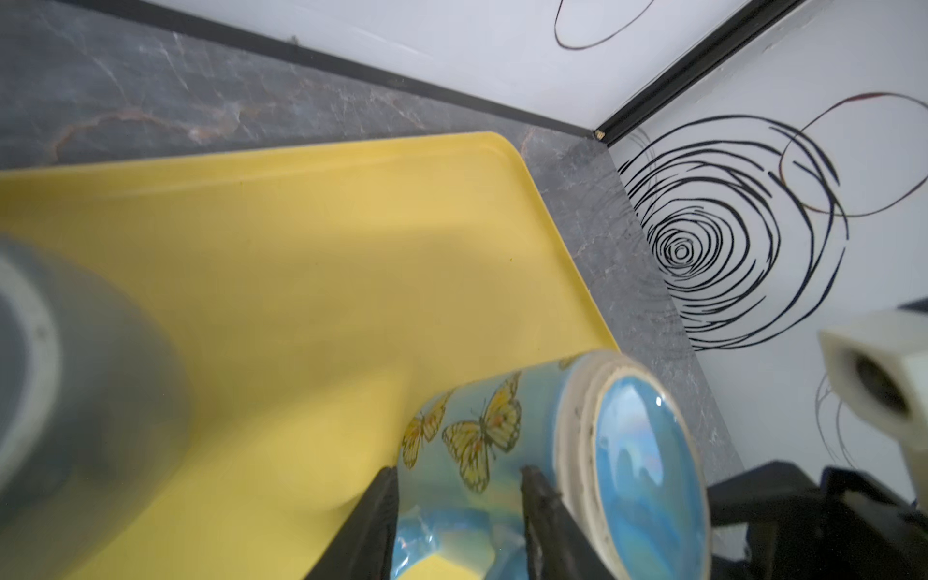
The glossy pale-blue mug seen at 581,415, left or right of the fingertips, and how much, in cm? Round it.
Right 4 cm.
